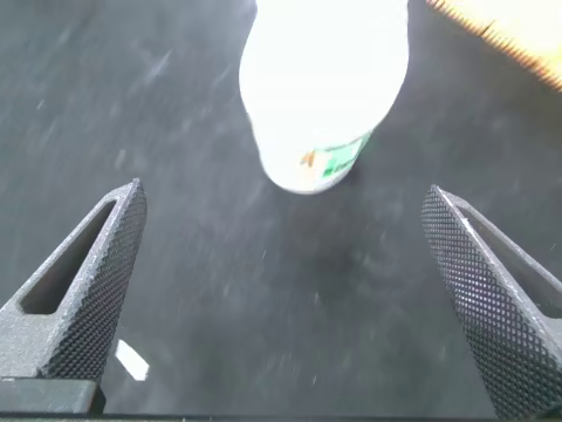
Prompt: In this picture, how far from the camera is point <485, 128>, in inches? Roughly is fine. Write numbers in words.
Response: eight inches

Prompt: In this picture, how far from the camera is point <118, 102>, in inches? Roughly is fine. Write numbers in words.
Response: nine inches

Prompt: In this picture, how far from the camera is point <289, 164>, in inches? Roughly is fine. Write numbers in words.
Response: six inches

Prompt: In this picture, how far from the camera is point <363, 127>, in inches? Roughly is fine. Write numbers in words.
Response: five inches

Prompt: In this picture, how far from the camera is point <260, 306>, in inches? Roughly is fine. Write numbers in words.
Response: eight inches

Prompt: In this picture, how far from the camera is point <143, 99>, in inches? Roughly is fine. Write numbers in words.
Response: nine inches

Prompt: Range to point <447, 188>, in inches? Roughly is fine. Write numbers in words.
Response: eight inches

